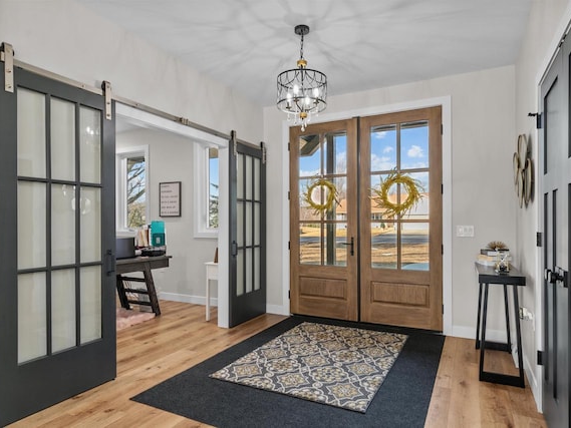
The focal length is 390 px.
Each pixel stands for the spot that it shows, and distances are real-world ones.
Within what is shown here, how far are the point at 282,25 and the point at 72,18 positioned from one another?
1463 mm

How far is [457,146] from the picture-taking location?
13.1ft

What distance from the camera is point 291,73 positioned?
3.87 metres

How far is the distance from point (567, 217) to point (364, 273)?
9.05 ft

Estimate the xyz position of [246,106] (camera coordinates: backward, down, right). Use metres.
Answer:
(-4.70, -1.29, -0.47)

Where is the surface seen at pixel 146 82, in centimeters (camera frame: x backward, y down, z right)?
(-333, -111, -117)

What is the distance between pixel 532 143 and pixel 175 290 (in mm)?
4873

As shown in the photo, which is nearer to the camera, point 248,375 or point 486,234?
point 248,375

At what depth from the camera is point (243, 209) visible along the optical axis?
15.2 ft

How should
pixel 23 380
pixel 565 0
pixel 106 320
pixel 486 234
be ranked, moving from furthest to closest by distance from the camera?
pixel 486 234, pixel 106 320, pixel 23 380, pixel 565 0

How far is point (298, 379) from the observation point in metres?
2.91

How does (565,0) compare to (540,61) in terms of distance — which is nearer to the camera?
(565,0)

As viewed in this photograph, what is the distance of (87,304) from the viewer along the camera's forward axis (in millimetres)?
2801

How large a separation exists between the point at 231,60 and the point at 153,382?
2823 mm

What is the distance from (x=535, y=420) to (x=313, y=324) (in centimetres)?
242

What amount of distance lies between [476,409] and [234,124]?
3.52 metres

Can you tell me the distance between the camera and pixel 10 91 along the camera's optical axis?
2.30m

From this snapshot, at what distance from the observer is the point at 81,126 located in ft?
9.03

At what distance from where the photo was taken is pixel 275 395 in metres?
2.68

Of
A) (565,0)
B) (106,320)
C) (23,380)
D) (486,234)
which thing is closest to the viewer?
(565,0)

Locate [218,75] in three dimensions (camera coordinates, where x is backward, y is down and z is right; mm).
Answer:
(-4059, -1429, -692)

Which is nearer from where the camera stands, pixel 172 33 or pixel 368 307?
pixel 172 33

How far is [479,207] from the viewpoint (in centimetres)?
389
